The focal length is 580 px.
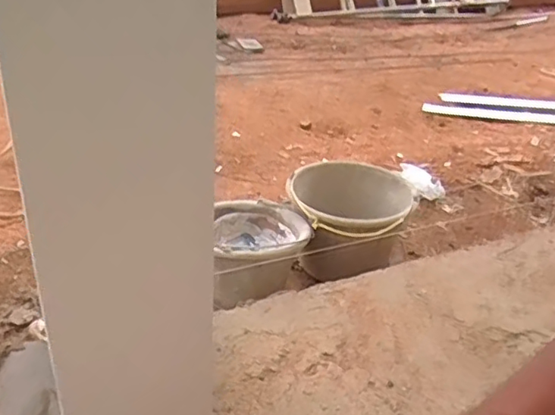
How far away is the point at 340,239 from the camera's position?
114.1 cm

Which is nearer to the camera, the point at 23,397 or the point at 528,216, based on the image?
the point at 23,397

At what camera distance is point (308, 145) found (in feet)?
6.597

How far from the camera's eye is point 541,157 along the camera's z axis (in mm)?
2043

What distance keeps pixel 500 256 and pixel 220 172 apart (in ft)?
2.949

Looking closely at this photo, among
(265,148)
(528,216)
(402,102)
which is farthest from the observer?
(402,102)

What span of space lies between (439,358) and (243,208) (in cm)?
53.9

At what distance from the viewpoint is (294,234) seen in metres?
1.215

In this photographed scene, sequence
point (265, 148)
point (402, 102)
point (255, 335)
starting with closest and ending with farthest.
point (255, 335), point (265, 148), point (402, 102)

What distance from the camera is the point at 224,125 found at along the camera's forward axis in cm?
208.7

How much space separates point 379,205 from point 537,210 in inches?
22.97

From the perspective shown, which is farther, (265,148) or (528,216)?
(265,148)

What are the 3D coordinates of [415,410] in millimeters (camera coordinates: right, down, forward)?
(192, 282, 803)

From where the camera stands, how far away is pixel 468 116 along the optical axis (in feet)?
8.263

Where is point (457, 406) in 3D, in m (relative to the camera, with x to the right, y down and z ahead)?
(0.251, 0.277, 0.807)

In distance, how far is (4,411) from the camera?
0.707 m

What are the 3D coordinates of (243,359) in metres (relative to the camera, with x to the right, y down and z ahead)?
(-0.052, 0.229, 0.873)

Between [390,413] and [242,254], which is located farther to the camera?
[242,254]

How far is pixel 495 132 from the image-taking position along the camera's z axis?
90.96 inches

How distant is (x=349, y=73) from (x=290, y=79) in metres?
0.334

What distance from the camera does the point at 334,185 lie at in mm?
1345

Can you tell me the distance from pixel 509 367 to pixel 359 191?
0.574 metres

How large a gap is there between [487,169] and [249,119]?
0.846 meters
